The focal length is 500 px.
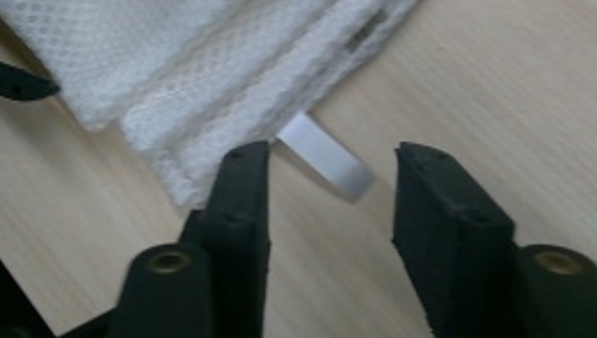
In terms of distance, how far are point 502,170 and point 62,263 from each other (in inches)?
5.54

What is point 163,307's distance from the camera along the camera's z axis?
6.2cm

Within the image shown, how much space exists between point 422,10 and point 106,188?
0.117 metres

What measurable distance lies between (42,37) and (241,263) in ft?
0.431

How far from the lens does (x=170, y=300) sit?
0.206 ft

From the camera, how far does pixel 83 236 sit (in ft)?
0.531

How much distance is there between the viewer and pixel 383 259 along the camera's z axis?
14.8 centimetres

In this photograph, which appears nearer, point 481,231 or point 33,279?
point 481,231

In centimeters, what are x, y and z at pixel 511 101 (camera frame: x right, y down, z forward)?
(6.3, -2.0, 14.8)

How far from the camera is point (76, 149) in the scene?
166mm

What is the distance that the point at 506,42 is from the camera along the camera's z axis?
0.493 feet

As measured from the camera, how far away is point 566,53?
148 millimetres

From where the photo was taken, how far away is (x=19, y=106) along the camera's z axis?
171 mm

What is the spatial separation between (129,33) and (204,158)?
50 mm

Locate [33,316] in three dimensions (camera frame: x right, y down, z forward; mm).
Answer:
(-88, 49, 164)

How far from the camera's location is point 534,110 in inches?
5.79

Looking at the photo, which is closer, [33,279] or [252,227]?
[252,227]

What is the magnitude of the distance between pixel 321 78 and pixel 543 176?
71 millimetres

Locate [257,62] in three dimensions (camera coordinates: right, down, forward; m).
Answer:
(-0.013, -0.034, 0.158)

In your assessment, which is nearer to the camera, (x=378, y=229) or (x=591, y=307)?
(x=591, y=307)
